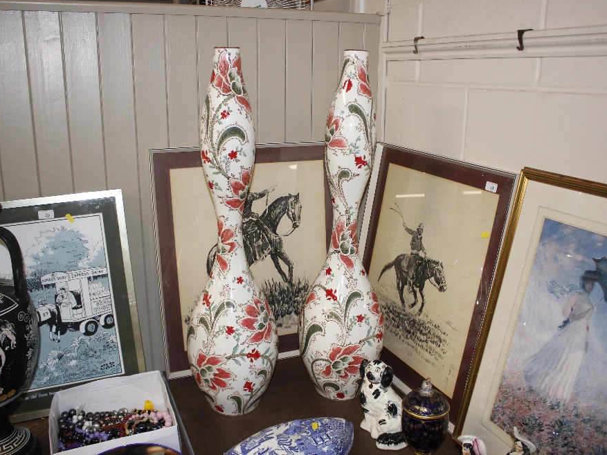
| the tall white porcelain vase at pixel x=231, y=280 z distance from camera | 1.58 meters |
| the jar lid with finial at pixel x=426, y=403 z distance from camera | 1.41 meters |
| the framed print at pixel x=433, y=262 z distance from camera | 1.65 meters |
| the small figurine at pixel x=381, y=405 z distance from camera | 1.54 meters |
| the spot at x=111, y=344 z distance from camera | 1.72 meters |
